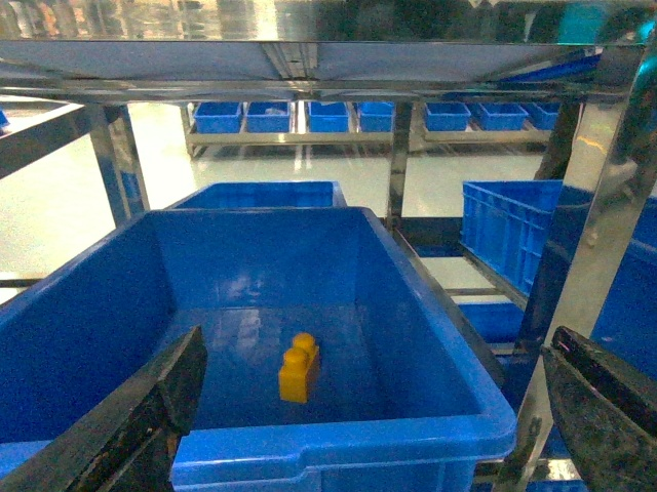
The difference in camera distance, point x=352, y=295 minus point x=434, y=349, is 0.384 metres.
The direct distance between point x=434, y=349 and point x=464, y=461 works out to 0.091 metres.
Between point x=170, y=368 and point x=413, y=244, the more distant from the lens is point x=413, y=244.
In camera coordinates, point x=377, y=443 has a depth of 0.201 metres.
